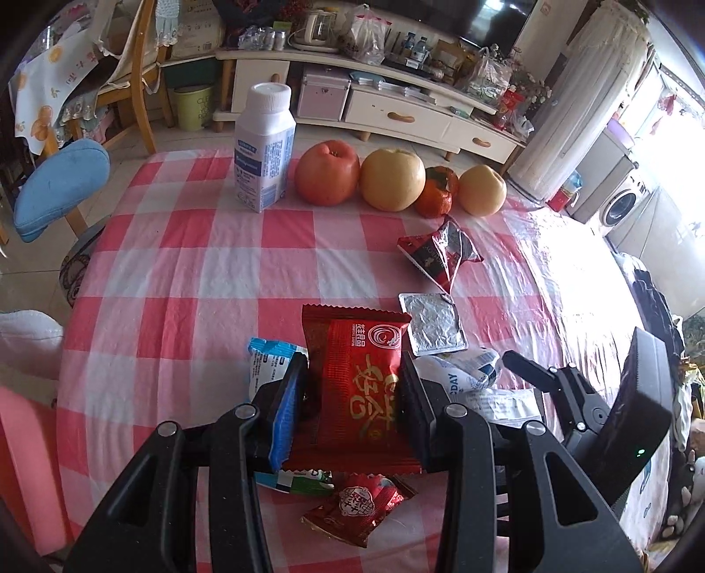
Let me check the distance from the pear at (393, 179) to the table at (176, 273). 0.247 metres
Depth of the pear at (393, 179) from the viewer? 0.282 metres
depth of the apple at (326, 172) 0.264 metres
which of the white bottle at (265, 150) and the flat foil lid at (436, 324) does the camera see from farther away the flat foil lid
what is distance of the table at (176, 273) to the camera 0.216 metres
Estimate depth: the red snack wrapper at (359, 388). 0.099 metres
